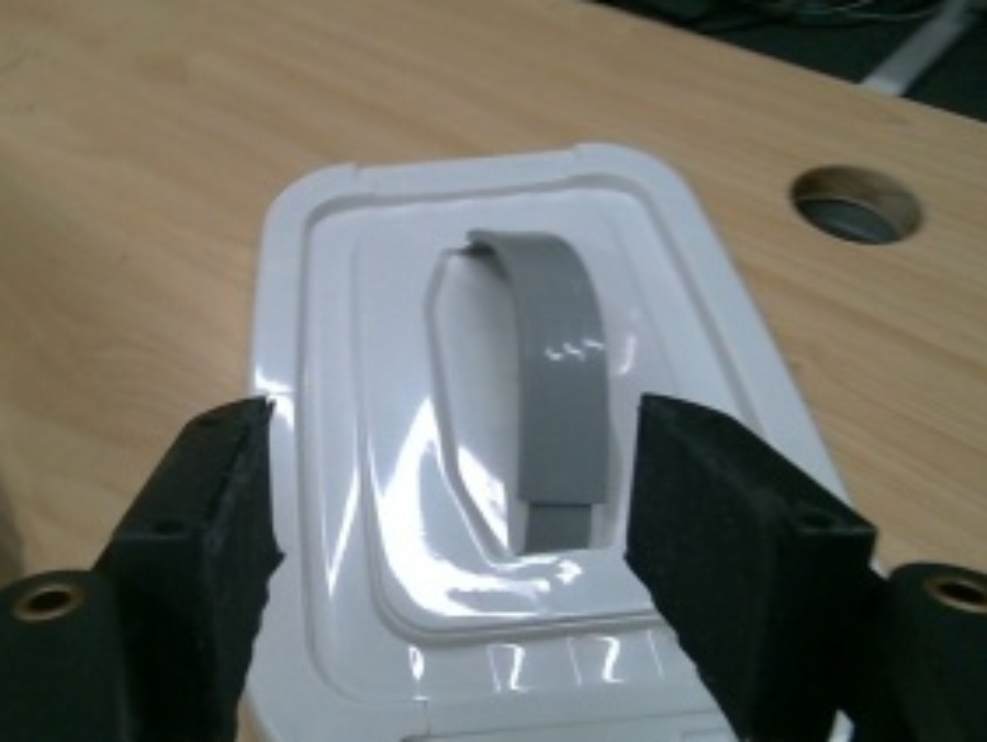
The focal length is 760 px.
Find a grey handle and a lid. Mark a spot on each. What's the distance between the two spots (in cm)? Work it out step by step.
Grey handle: pixel (561, 334), depth ~ 21.5 cm
Lid: pixel (474, 680), depth ~ 19.0 cm
Difference across the image ~ 9.3 cm
Depth difference = 21.5 - 19.0 = 2.5 cm
Total distance = sqrt(difference across the image**2 + depth difference**2) = sqrt(9.3**2 + 2.5**2) = 9.6 cm
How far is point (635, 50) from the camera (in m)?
0.379
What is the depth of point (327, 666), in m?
0.191
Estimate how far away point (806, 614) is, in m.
0.070
